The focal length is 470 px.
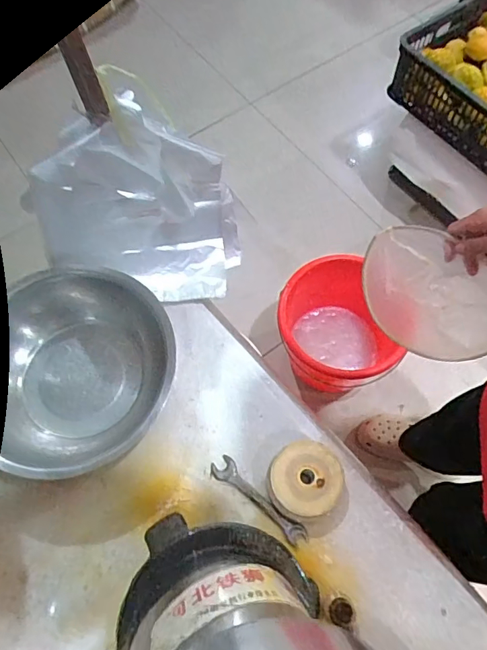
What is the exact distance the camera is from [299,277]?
1.151 m

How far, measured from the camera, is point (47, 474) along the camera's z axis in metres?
0.627

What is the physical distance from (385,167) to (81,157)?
1.098 m

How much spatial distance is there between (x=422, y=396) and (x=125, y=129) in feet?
3.173

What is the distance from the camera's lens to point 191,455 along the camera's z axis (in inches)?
27.69

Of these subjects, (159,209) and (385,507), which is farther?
(159,209)

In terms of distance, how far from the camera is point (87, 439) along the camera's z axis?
0.701 metres

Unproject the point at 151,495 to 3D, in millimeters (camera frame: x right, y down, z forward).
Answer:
(-134, 247, 688)

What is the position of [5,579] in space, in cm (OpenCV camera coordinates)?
(-32.4, 34.6, 64.7)

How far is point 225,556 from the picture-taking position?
1.784 ft

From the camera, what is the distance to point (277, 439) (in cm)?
71.3

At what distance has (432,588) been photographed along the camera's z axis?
625 mm

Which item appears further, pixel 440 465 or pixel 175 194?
pixel 440 465

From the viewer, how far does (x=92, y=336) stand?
2.579 ft

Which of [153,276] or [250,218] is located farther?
[250,218]

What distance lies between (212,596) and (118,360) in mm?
412

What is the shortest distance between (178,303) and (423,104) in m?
0.902

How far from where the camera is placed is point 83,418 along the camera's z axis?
72.9cm

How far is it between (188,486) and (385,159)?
117.8 centimetres

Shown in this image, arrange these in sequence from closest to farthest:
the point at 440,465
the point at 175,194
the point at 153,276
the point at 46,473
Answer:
the point at 46,473 < the point at 175,194 < the point at 153,276 < the point at 440,465

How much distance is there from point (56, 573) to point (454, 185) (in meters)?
1.189

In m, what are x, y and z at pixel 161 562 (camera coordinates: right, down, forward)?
(-0.095, 0.272, 0.544)

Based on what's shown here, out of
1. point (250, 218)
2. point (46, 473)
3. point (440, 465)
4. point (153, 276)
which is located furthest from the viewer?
point (250, 218)
